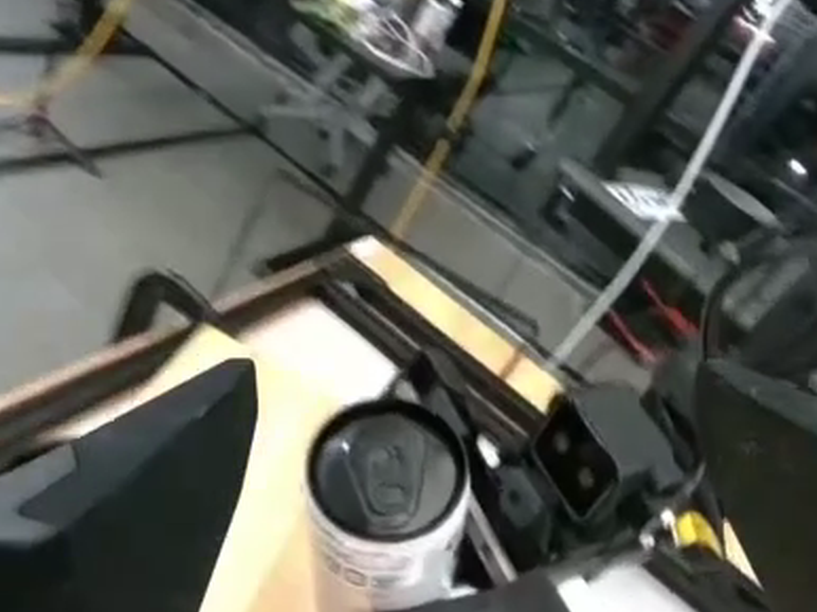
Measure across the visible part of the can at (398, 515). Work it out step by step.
Actual span: about 5.1 cm
Opposite edges: (312, 524), (466, 509)
Span in pixels = sqrt((466 - 312)^2 + (524 - 509)^2) = 155 px
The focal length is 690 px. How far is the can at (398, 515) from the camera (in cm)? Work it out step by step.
Depth = focal length * actual span / span in pixels = 690 * 5.1 / 155 = 22.7 cm
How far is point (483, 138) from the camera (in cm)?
349.7
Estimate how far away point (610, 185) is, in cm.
101.1
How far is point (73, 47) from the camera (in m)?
2.64
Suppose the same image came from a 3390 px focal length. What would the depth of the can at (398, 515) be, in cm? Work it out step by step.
Depth = focal length * actual span / span in pixels = 3390 * 5.1 / 155 = 111.5 cm
